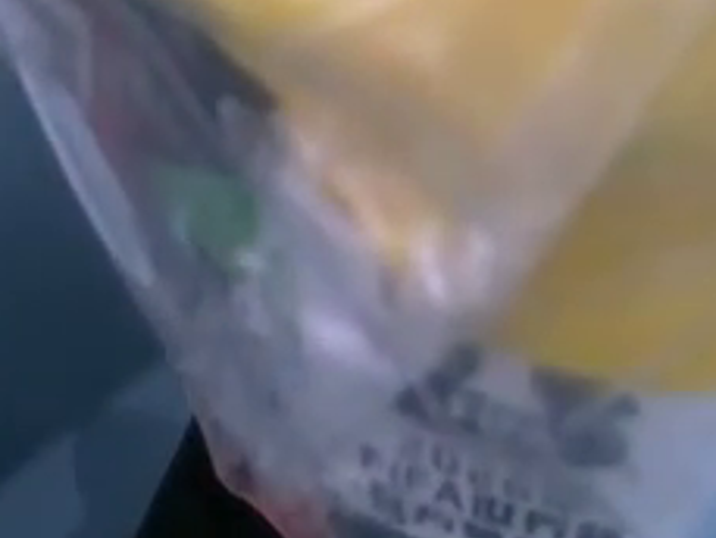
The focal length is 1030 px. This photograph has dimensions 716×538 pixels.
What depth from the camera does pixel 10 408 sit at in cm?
27.9

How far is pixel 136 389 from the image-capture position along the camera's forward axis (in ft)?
0.933

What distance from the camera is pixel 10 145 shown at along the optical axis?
0.340 m

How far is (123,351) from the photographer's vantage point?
0.959 ft

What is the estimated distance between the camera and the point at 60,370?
288 mm

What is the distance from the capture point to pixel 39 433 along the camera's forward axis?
27.5cm
